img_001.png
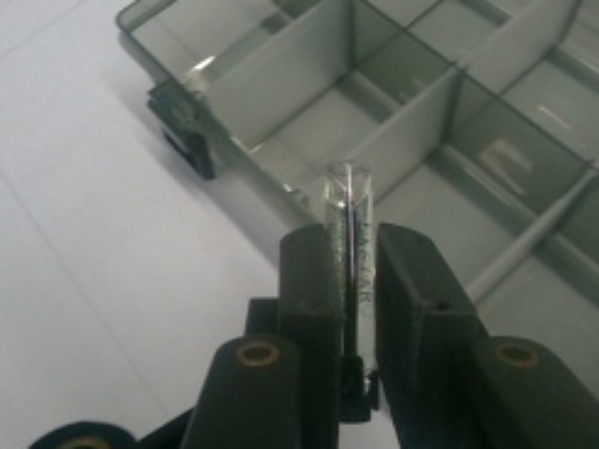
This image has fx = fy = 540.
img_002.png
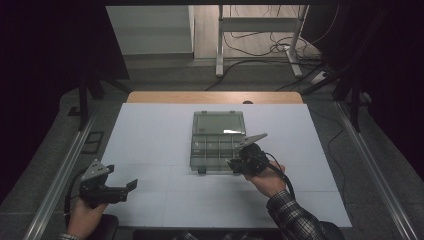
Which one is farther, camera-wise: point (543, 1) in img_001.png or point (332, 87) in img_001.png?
Point (332, 87) in img_001.png.

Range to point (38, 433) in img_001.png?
About 17.1 centimetres.

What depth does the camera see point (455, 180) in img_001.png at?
About 18.7 centimetres.

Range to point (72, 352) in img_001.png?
About 18.1 centimetres.

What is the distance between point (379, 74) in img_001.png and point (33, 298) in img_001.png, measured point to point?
About 14.9 centimetres.

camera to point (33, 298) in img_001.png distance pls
About 19.1 centimetres.

